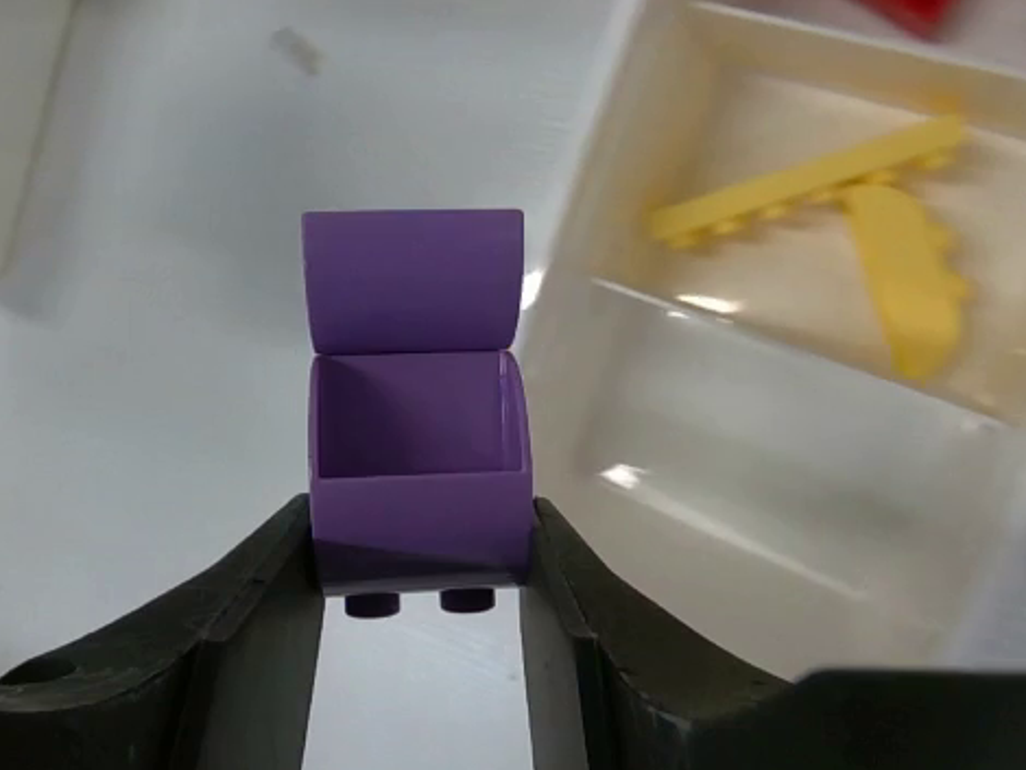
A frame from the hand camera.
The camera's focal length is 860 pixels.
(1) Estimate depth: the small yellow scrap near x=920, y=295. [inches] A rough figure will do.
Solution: ~10 in
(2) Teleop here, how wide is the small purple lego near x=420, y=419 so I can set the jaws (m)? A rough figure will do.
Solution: ~0.03 m
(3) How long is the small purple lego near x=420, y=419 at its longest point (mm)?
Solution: ~53 mm
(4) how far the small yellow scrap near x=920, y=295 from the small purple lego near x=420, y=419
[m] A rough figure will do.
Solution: ~0.20 m
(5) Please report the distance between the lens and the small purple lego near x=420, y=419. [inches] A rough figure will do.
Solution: ~5 in
